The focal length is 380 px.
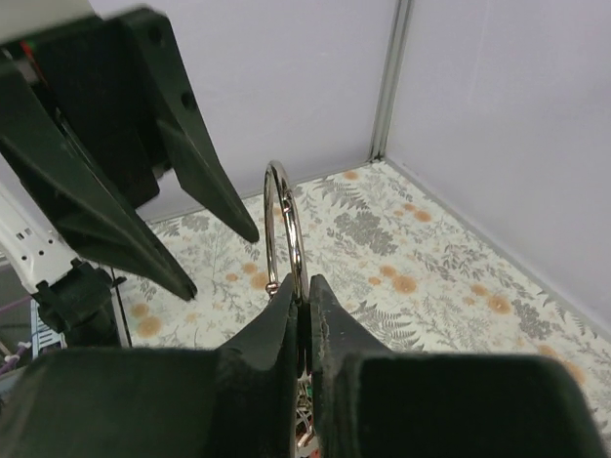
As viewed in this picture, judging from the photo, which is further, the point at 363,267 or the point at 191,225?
the point at 191,225

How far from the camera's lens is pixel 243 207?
20.6 cm

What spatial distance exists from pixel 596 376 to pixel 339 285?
1.413 feet

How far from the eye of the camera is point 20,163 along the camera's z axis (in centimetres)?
16.7

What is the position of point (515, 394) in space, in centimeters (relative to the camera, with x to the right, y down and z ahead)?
(1.8, 1.4, 3.1)

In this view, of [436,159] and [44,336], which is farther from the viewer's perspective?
[436,159]

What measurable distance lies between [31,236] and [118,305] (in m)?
0.213

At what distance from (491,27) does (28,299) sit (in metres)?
0.960

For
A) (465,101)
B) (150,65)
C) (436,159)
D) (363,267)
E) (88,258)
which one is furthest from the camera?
(436,159)

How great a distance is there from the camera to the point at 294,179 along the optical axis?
3.279 feet

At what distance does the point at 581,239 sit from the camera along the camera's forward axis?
2.168 ft

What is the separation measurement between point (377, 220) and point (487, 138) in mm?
279

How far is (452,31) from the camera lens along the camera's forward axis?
2.521ft

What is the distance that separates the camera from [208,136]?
0.665 ft

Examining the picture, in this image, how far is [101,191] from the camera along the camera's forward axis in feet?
0.561

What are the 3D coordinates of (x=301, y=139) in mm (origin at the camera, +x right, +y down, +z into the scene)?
(-11, -222, 948)

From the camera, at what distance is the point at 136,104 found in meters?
0.202

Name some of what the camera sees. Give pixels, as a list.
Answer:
- keyring (287,216)
